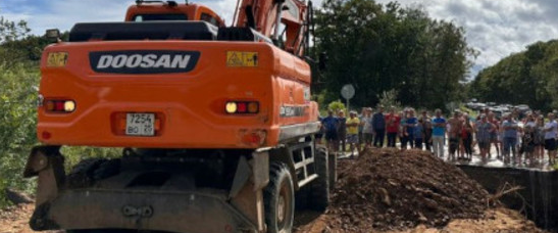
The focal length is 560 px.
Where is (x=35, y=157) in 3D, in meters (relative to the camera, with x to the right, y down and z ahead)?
(-2.59, 0.44, 6.11)

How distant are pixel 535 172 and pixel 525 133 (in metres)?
1.29

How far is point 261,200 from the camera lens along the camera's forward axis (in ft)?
19.1

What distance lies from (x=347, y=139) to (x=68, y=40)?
11.9 m

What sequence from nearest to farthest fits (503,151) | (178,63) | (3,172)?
(178,63) → (3,172) → (503,151)

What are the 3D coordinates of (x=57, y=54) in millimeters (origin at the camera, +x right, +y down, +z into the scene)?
(-2208, -616, 5727)

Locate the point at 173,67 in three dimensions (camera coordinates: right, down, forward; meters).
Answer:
(-1.01, -0.47, 5.47)

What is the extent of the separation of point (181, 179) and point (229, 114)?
108 centimetres

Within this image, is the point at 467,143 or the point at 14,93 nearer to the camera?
the point at 14,93

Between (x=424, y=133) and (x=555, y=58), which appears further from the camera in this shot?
(x=555, y=58)

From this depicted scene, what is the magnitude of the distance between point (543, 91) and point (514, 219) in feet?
202

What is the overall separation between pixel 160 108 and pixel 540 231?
231 inches

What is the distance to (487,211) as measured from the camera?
9397 millimetres

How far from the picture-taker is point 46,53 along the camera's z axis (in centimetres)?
575

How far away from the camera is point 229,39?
19.5ft

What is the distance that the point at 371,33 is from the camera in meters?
44.0

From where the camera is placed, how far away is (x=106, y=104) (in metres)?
5.51

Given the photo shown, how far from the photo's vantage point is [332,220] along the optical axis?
27.5ft

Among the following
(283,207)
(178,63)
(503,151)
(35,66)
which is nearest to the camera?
(178,63)

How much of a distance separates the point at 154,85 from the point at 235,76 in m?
0.77

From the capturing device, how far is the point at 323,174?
29.3 feet

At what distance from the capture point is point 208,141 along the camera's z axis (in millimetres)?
5387

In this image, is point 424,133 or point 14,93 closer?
point 14,93
